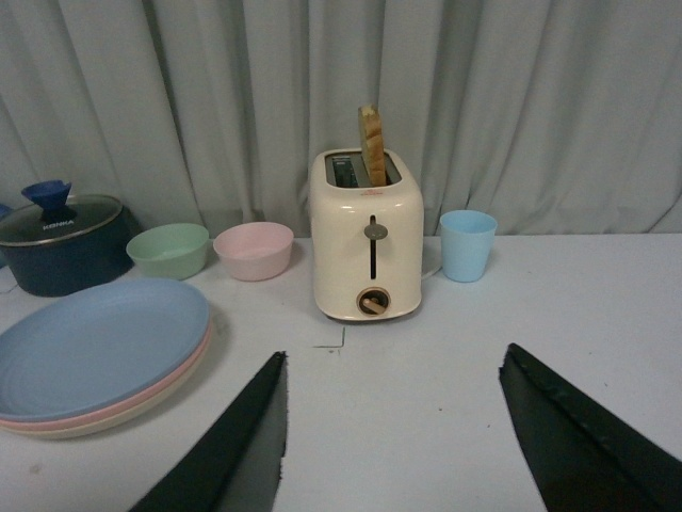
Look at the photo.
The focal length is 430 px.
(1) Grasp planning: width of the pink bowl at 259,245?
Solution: 4.4 inches.
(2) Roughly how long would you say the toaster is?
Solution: 7.1 inches.
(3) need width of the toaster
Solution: 5.0 inches.
